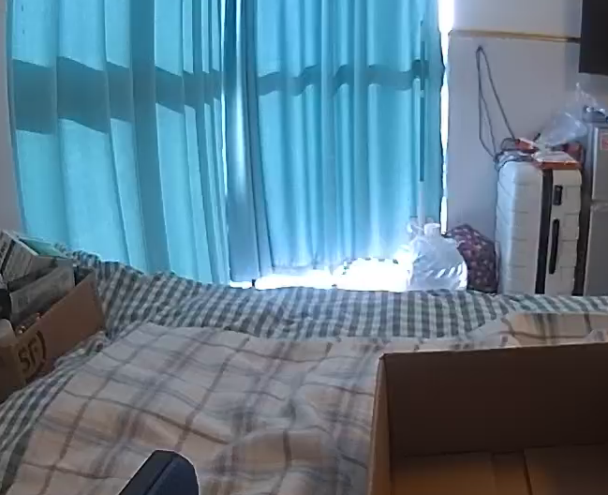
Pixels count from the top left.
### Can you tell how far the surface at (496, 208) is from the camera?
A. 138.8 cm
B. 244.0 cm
B.

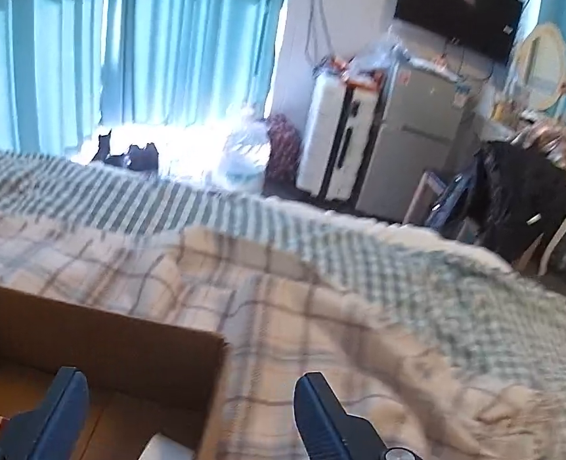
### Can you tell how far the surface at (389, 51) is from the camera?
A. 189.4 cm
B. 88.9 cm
A.

